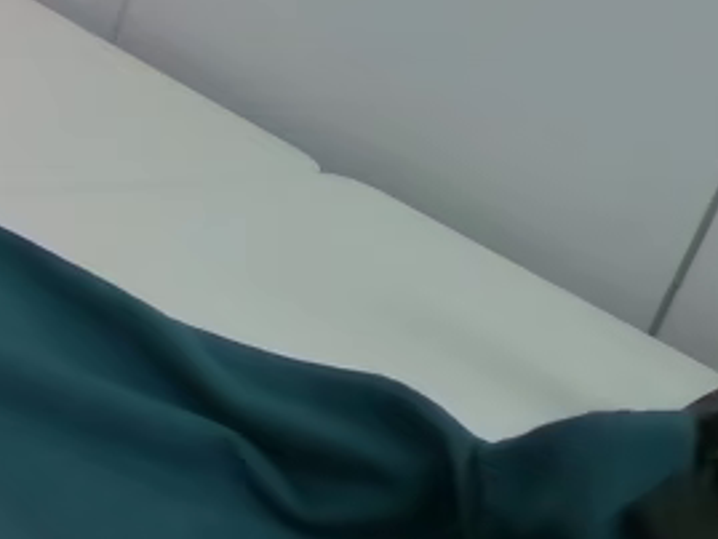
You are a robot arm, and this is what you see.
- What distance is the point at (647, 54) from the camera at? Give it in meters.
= 0.867
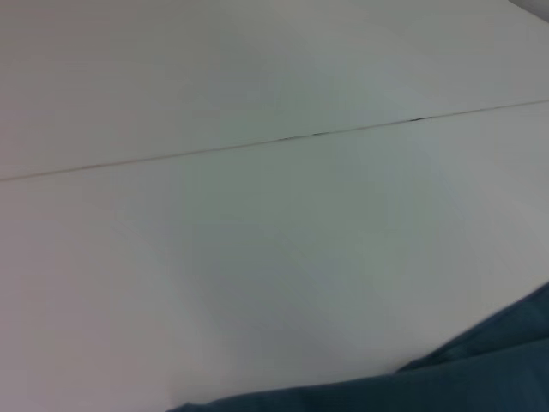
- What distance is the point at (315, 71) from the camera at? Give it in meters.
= 0.501
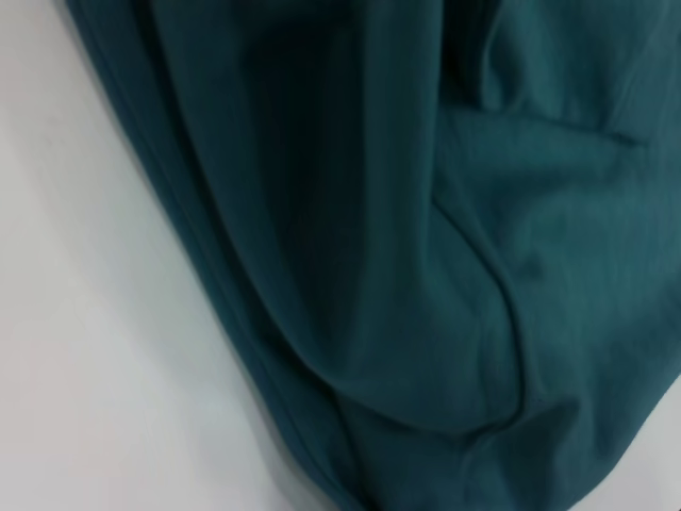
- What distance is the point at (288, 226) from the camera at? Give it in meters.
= 0.148
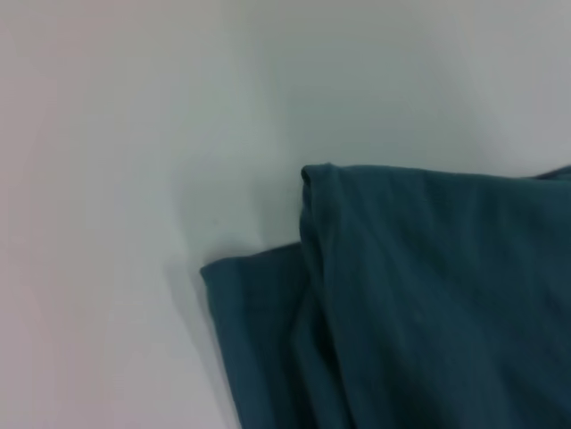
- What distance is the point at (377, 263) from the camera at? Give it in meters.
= 0.208
